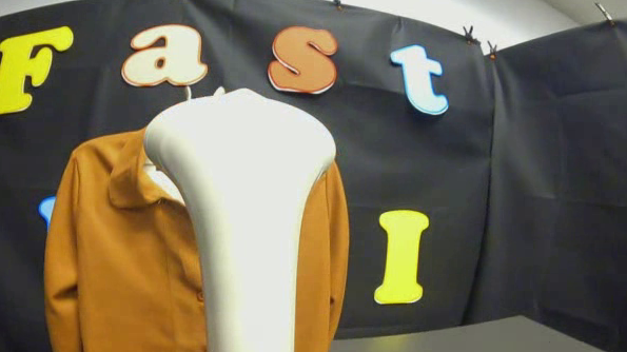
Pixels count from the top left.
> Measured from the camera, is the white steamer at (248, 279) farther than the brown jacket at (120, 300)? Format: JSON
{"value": false}
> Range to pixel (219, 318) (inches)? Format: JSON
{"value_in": 4.2}
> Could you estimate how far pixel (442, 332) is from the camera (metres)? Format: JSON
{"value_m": 0.577}
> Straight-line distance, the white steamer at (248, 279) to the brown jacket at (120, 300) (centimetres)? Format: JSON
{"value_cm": 37.7}
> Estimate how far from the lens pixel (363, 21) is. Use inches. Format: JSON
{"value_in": 41.0}
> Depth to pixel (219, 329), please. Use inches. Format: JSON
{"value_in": 4.1}
